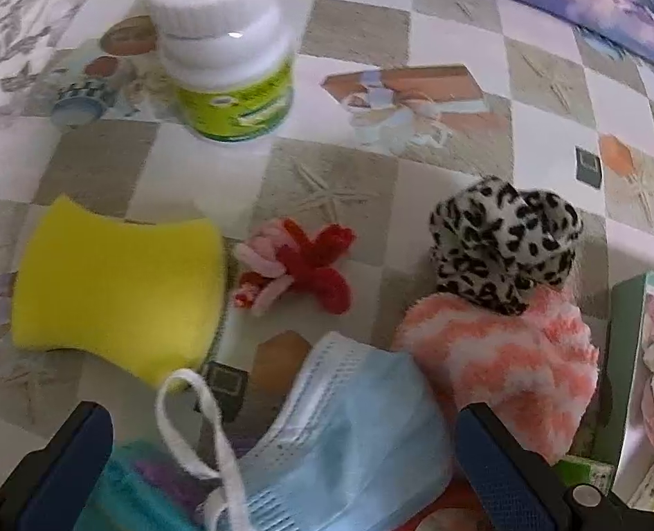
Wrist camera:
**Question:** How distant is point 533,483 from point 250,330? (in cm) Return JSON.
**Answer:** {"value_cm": 14.3}

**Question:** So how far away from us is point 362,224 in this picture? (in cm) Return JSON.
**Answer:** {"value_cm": 20.7}

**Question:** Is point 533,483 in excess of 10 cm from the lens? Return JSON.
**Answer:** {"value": false}

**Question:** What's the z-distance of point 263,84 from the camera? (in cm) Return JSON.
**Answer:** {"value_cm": 16.7}

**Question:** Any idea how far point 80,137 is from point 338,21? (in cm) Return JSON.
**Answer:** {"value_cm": 18.0}

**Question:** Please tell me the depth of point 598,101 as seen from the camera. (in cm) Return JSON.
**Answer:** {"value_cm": 24.1}

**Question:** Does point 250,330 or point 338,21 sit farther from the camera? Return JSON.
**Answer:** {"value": "point 338,21"}

